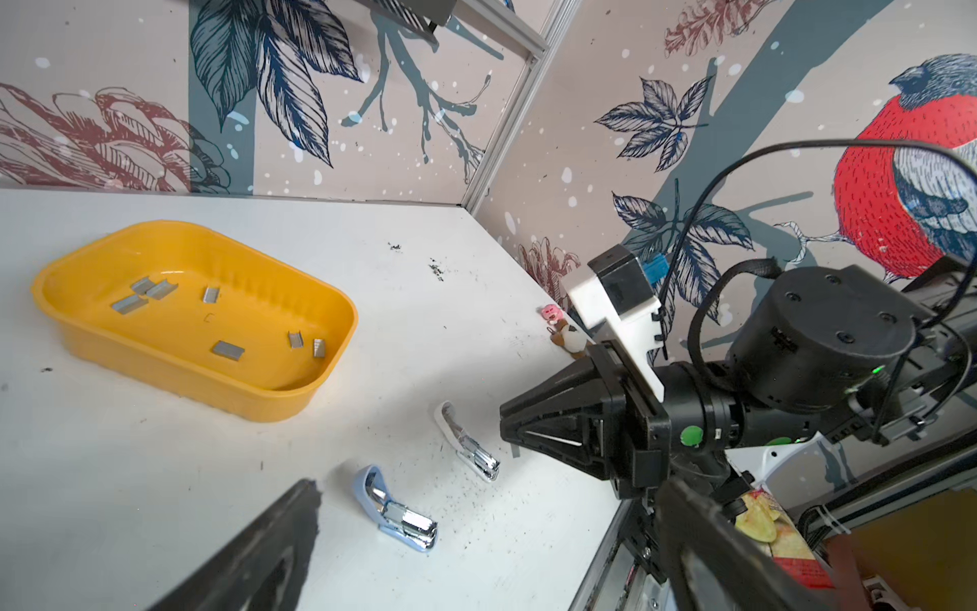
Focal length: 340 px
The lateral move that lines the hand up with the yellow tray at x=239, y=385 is 213 millimetres to the left.
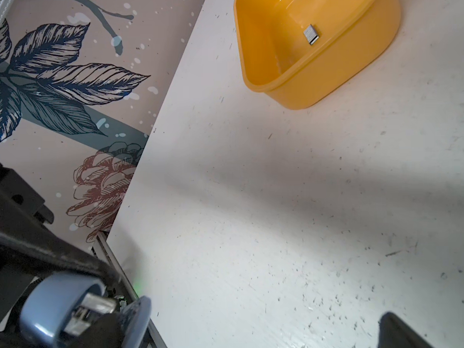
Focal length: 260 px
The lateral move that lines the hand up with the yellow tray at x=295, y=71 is 44 millimetres to the right.
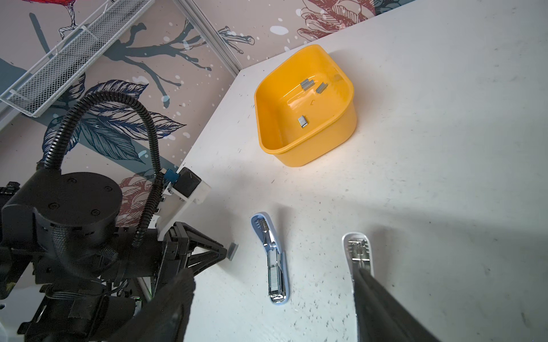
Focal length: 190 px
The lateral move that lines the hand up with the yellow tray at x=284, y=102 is 33 millimetres to the right.
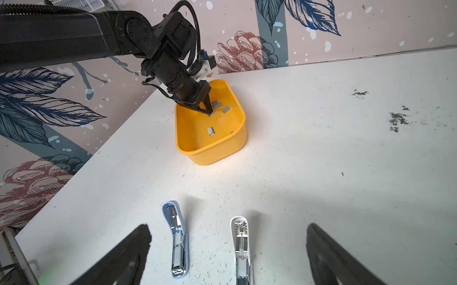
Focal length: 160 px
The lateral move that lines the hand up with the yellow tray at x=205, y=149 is 40 millimetres to the left.
